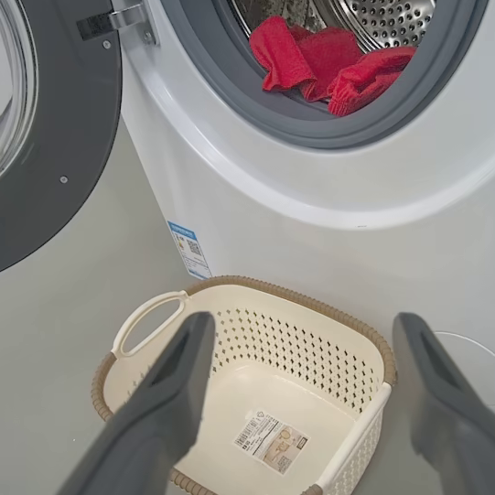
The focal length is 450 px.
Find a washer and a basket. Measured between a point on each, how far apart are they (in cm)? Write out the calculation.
Washer: pixel (457, 206), depth ≈ 33.9 cm
Basket: pixel (274, 462), depth ≈ 48.1 cm
Offset in the image plane ≈ 29.7 cm
Depth offset = 48.1 − 33.9 = 14.2 cm
Straight-line distance = √(offset in the image plane² + depth offset²) = √(29.7² + 14.2²) = 32.9 cm
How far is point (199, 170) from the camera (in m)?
0.529
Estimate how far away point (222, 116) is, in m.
0.476
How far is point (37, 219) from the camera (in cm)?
47.2
